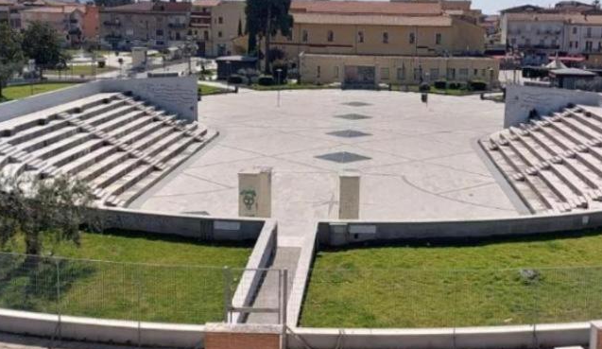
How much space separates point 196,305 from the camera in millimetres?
12790

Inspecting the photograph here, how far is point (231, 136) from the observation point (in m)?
37.0

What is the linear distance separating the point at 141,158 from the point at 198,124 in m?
10.2

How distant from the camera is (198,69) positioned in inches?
2808

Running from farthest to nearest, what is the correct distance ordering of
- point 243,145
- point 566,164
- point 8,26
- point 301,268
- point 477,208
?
point 8,26 → point 243,145 → point 566,164 → point 477,208 → point 301,268

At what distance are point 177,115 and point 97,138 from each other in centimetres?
934

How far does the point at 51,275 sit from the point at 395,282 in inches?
264

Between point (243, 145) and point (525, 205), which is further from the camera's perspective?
point (243, 145)

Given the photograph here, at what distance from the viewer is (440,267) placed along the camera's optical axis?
52.6ft

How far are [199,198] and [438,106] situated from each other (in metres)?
27.8

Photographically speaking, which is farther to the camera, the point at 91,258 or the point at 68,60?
the point at 68,60

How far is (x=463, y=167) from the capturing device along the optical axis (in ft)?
98.6

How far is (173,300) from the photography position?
12736mm

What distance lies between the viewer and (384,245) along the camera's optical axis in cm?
1760

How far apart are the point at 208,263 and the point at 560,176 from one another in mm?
16144

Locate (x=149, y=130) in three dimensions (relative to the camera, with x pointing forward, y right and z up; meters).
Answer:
(34.47, -7.26, 2.16)

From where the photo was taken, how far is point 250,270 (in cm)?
1138

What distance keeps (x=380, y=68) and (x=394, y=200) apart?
38.8 meters

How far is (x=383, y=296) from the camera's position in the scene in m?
13.7

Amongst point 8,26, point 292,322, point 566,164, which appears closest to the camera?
point 292,322

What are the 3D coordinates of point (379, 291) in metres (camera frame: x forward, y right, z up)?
(13.84, 1.55, -2.30)

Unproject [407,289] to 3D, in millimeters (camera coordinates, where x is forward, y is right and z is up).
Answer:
(13949, 2130, -2291)

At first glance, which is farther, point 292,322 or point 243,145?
point 243,145
